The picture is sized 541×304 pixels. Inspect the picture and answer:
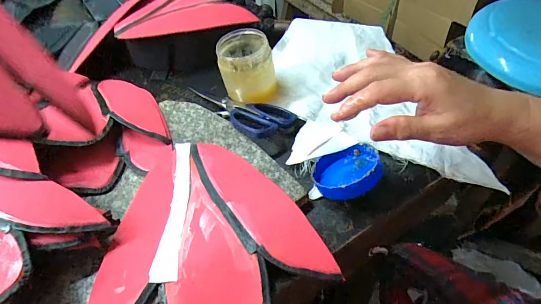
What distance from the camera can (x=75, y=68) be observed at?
2.155ft

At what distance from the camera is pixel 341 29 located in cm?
56.7

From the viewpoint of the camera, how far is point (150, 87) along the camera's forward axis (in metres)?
0.559

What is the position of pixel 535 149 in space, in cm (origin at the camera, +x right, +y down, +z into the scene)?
(22.2, -0.2, 28.8)

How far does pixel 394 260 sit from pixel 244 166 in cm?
33.1

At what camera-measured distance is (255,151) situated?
16.46 inches

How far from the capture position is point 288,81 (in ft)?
1.752

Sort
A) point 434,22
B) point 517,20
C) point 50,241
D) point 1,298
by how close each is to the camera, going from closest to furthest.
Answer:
point 1,298, point 50,241, point 517,20, point 434,22

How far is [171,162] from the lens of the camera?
410 millimetres

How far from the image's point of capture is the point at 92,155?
0.420 metres

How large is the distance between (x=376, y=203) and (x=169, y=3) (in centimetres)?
47.9

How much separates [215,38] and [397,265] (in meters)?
0.468

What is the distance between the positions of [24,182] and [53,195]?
0.127ft

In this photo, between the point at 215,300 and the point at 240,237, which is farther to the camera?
the point at 240,237

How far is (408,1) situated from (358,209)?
28.73 inches

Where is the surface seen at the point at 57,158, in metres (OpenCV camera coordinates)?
(-0.253, 0.008, 0.407)

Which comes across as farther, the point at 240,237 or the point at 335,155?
the point at 335,155

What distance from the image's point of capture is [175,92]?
1.791 feet

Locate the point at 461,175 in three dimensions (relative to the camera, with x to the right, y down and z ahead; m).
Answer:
(0.215, 0.027, 0.386)

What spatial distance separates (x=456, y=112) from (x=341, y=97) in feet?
0.314

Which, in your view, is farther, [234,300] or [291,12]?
[291,12]

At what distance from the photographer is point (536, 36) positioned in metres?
0.605

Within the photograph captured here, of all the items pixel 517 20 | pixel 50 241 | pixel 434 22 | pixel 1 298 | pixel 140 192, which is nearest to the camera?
pixel 1 298
